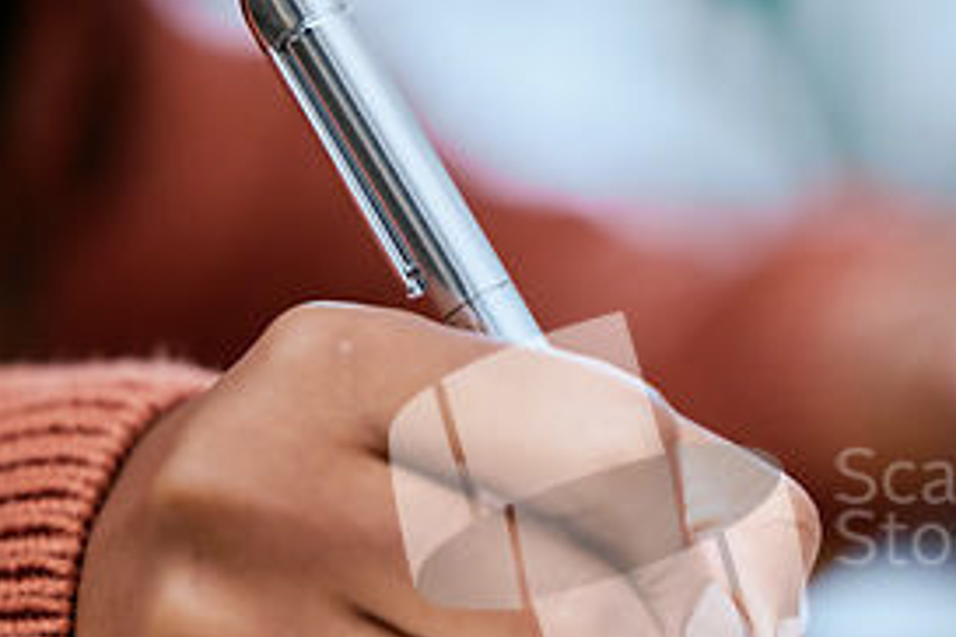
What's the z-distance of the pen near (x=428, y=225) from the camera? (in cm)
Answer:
31.3
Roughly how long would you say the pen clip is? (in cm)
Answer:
3.7
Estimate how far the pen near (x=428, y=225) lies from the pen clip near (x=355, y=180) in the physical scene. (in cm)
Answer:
1.2
